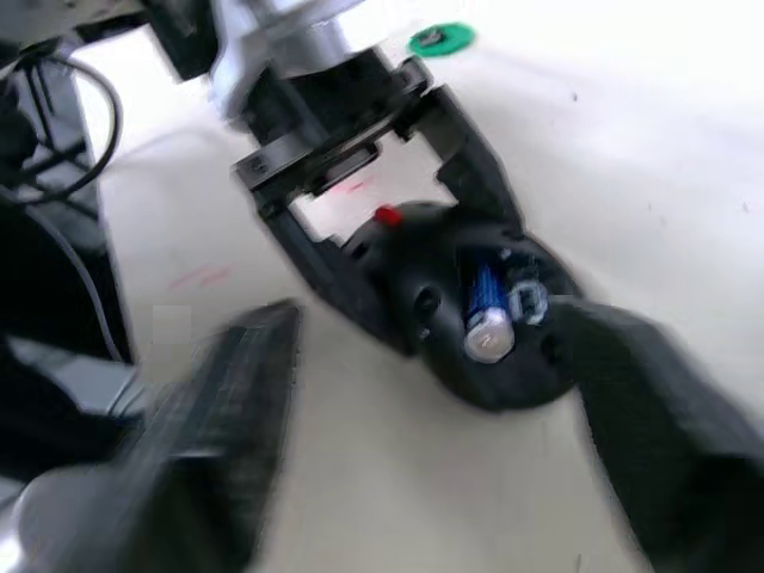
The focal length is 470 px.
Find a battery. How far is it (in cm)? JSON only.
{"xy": [490, 340], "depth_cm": 14.6}
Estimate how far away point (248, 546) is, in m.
0.067
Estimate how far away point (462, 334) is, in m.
0.151
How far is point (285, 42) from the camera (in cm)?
12.8
